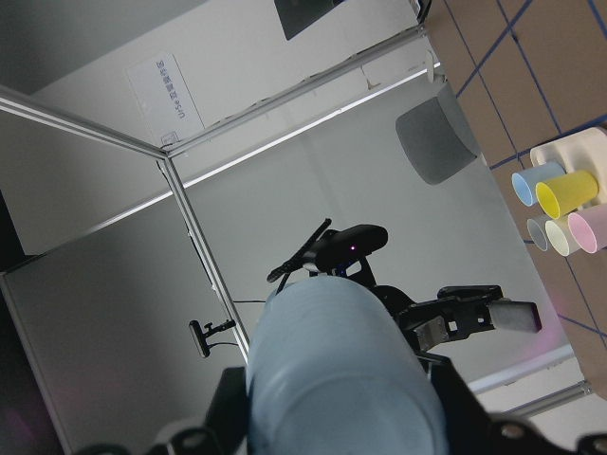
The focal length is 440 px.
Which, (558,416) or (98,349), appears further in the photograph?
(98,349)

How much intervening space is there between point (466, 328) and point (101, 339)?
2.718m

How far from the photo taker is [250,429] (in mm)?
130

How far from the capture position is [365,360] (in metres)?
0.128

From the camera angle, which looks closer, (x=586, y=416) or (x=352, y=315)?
(x=352, y=315)

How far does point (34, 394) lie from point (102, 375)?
489 mm

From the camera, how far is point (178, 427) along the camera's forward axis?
0.112 m

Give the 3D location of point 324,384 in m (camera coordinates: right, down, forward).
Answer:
(0.005, 0.046, 0.126)

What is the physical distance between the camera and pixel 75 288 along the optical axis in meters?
2.631

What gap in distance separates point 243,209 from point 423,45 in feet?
4.653

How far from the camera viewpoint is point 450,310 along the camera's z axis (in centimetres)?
34.1

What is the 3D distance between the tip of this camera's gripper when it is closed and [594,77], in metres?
0.744

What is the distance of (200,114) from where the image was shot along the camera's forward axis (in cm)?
251.1

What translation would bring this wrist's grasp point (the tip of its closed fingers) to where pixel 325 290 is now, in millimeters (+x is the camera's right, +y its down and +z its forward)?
(-4, -34, 15)

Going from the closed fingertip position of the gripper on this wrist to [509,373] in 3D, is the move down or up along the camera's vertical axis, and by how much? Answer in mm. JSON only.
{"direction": "down", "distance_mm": 692}

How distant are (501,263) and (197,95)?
1.905m

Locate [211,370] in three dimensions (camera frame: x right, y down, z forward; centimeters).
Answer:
(-55.6, 83.4, 251.2)

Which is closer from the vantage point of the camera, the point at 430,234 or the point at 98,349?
the point at 430,234

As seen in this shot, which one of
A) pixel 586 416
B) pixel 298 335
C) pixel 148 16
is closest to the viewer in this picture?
pixel 298 335

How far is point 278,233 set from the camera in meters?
2.476

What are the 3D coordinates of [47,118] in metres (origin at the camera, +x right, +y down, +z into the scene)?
(-0.534, -0.217, 0.893)

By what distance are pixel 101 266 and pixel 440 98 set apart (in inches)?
83.19

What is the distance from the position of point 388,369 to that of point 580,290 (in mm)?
1164

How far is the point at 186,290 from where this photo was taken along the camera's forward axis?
2.525 metres

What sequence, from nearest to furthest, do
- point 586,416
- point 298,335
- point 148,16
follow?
point 298,335
point 586,416
point 148,16

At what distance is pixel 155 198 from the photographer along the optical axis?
8.284 ft

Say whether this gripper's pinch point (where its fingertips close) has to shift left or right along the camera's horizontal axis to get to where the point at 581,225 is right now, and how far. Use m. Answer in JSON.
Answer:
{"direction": "right", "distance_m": 0.463}
